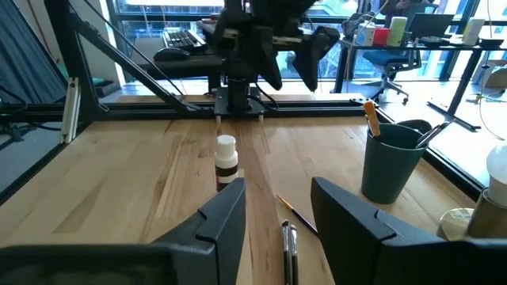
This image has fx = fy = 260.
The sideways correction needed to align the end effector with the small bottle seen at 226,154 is 6 cm left.
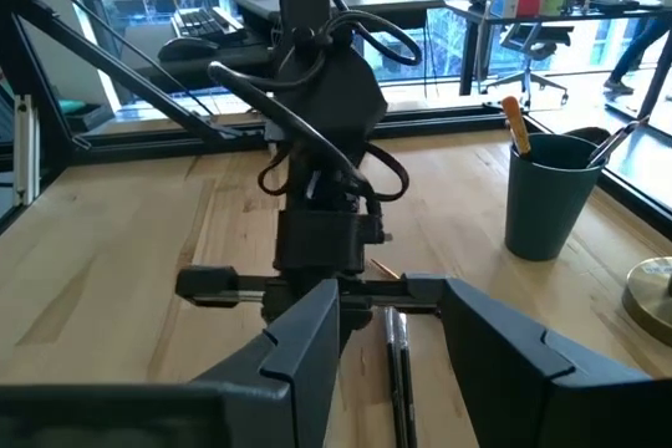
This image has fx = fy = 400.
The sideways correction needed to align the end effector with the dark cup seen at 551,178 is 15 cm right.
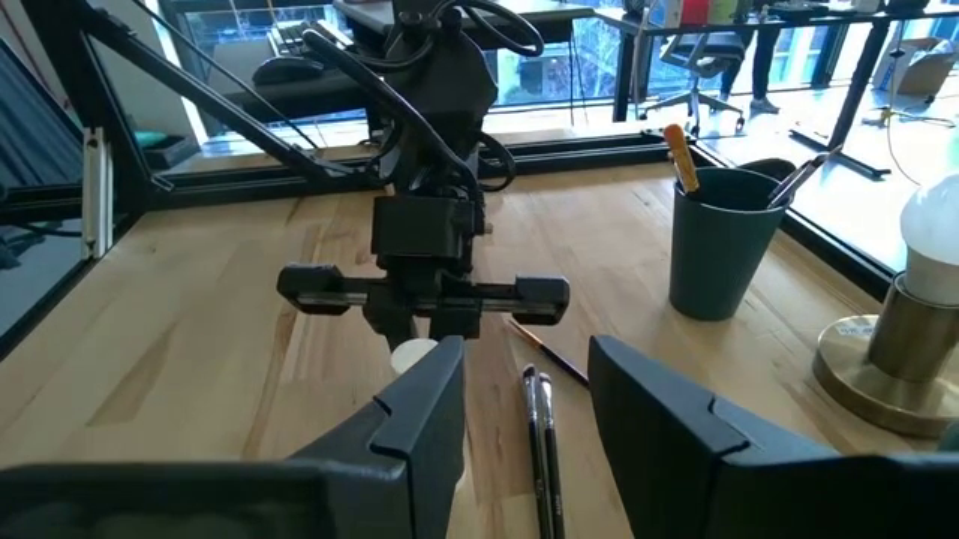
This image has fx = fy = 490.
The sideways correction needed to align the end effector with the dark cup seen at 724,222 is 15 cm right.
